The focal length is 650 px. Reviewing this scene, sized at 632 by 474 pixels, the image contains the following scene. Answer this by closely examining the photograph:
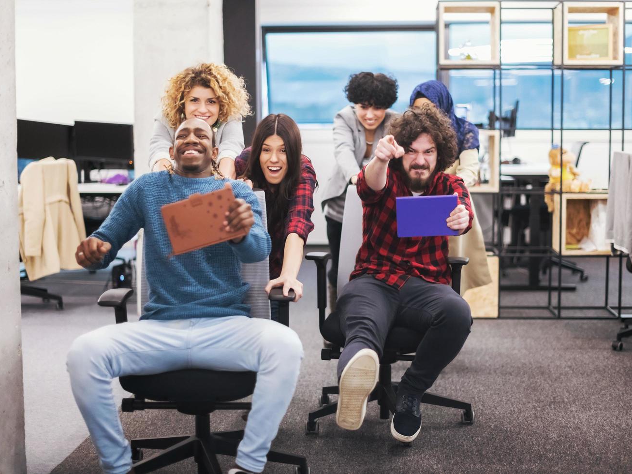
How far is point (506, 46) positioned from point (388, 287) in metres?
5.13

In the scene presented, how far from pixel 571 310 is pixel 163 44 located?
3.15 meters

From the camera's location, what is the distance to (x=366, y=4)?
6503 mm

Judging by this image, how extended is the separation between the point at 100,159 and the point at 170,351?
4.13m

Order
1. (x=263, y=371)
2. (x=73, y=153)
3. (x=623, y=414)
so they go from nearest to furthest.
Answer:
(x=263, y=371), (x=623, y=414), (x=73, y=153)

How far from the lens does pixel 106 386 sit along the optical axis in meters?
1.67

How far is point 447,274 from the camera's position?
2.36 metres

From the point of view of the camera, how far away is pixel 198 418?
2008mm

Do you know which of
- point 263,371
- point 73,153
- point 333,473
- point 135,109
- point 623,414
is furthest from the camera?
point 73,153

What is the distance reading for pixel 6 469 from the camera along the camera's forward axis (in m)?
1.88

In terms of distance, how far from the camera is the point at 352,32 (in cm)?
684

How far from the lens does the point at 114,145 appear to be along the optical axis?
18.0 feet

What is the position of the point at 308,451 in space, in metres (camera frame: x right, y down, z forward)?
(-0.03, 0.74, 2.22)

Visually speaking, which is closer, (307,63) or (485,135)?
(485,135)

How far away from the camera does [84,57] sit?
21.9 feet

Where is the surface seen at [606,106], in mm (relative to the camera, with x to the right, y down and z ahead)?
(2621, -1175, 5833)

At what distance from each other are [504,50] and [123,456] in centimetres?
600

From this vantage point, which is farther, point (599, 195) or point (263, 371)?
point (599, 195)

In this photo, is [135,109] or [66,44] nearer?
[135,109]

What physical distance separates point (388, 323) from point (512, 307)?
92.7 inches

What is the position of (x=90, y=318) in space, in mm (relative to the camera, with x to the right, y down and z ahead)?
(-1452, 522, 4202)

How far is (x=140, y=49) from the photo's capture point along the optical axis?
3.95m

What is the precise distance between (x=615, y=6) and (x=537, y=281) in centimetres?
207
